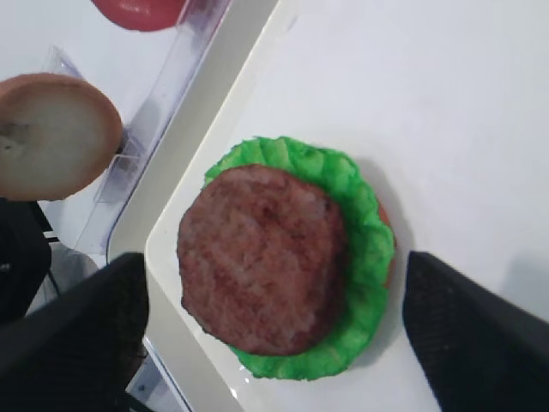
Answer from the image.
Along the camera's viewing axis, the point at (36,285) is 16.4 inches out.
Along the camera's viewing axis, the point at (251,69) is 10.0 inches out.
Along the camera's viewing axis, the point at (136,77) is 12.8 inches out.
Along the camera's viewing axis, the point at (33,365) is 2.7 inches out.
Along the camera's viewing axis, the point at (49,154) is 11.1 inches out.
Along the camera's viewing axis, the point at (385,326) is 7.9 inches out.
